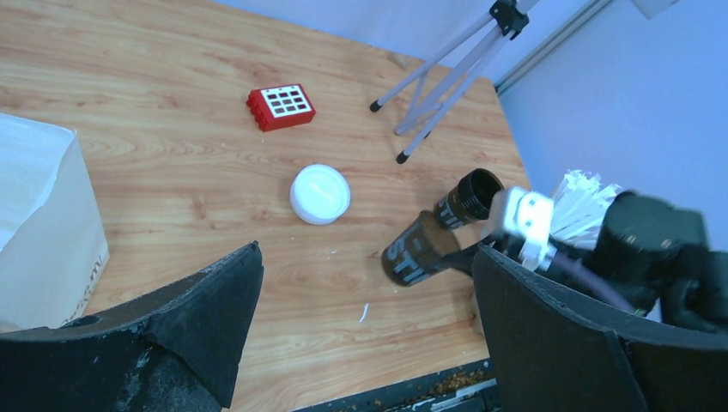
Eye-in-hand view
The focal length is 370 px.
What's the grasp width for the white lid seen at (x=319, y=188), in cm? Answer: 9.0 cm
What's the grasp width for the cup seen at (x=426, y=242), in cm? Answer: 7.0 cm
length the cup seen at (x=426, y=242) please
(Unit: cm) Answer: 10.2 cm
Let me check the distance from the cup seen at (x=426, y=242) to the white lid seen at (x=319, y=188). (Unit: cm) Answer: 21.1 cm
Depth of the cup seen at (x=426, y=242) from the viewer, in cm? Answer: 46.8 cm
